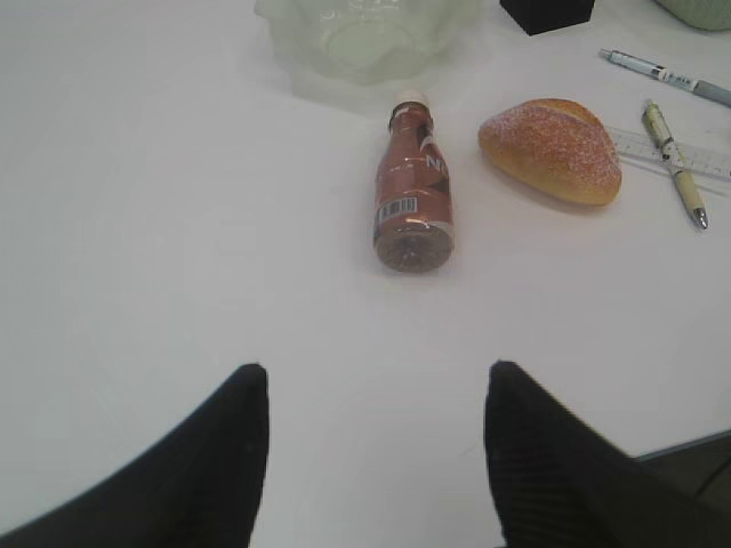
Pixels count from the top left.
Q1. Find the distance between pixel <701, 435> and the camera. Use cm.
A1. Approximately 34 cm.

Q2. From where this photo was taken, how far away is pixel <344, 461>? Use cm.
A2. Approximately 34 cm.

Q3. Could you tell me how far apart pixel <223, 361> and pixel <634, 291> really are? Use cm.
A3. Approximately 29 cm.

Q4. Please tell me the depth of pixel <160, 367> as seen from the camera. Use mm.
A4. Approximately 382 mm.

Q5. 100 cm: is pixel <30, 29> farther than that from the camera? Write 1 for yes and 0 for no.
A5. 0

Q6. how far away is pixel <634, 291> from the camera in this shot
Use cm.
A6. Approximately 40 cm.

